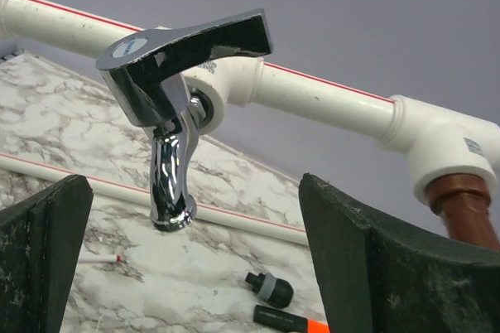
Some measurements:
what is distance of the chrome faucet at <141, 64> to the camera
Answer in meters. Roughly is fine.
about 0.13 meters
Would you need to slide right to line up with the chrome faucet at <141, 64>? Return a boolean.
false
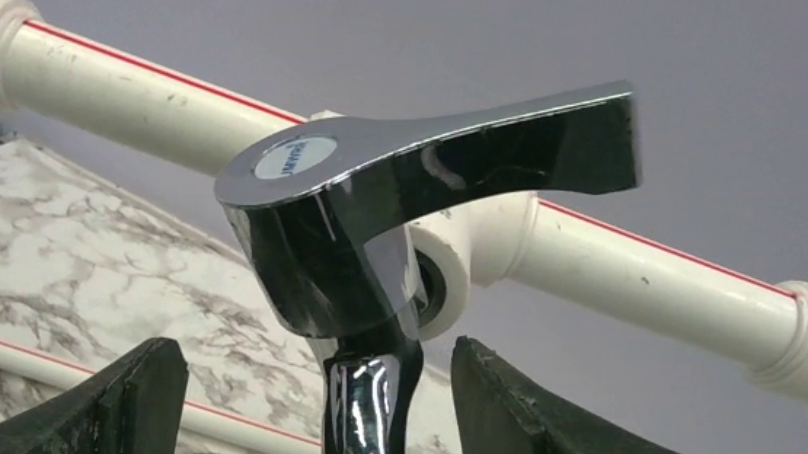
what is distance of the chrome faucet at <323, 191> to the camera
Answer in meters. Roughly is fine.
about 0.10 meters
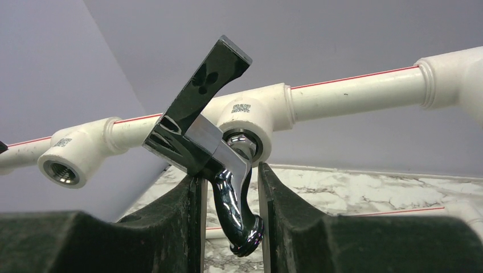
what is distance of the shiny chrome lever-handled faucet at <185, 140> to the camera
Answer in meters. Roughly is fine.
about 0.11 meters
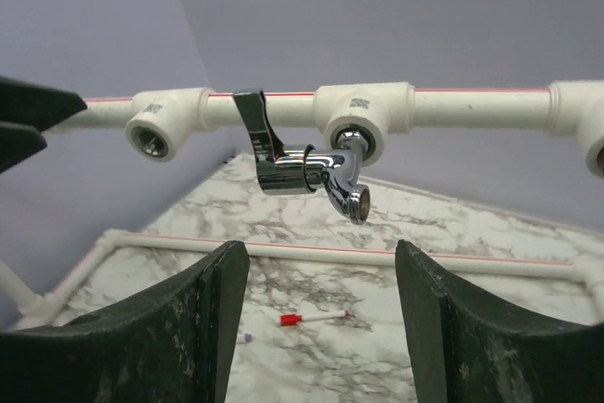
what is distance of the shiny chrome lever-handled faucet at <297, 168> to the camera
Answer in meters. Roughly is fine.
about 0.20 meters
